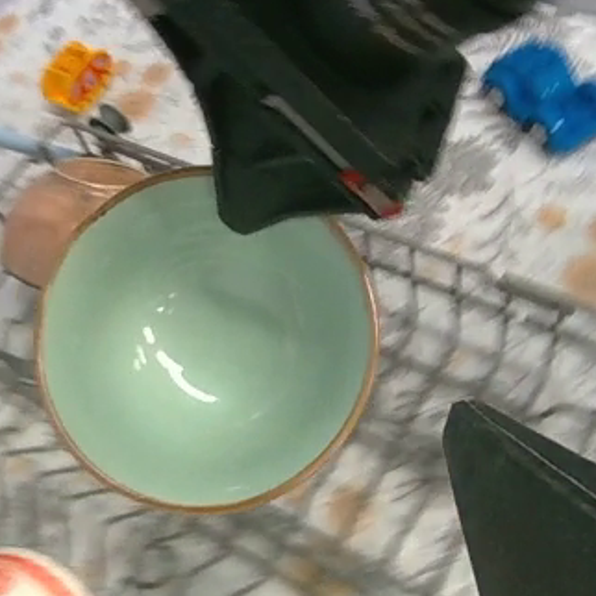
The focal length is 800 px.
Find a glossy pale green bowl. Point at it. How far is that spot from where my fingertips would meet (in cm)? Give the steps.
Where the fingertips would meet: pixel (217, 409), depth ≈ 14.9 cm
Glossy pale green bowl: pixel (206, 337), depth ≈ 31.2 cm
Ahead = object depth − fingertip depth = 31.2 − 14.9 = 16.3 cm
Right of the fingertips ≈ -0.7 cm
Down from the fingertips ≈ -0.7 cm
Straight-line distance = √(ahead² + right² + down²) = √(16.3² + (-0.7)² + (-0.7)²) = 16.3 cm
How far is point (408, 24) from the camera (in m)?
0.177
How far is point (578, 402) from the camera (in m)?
0.479
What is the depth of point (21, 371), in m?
0.582
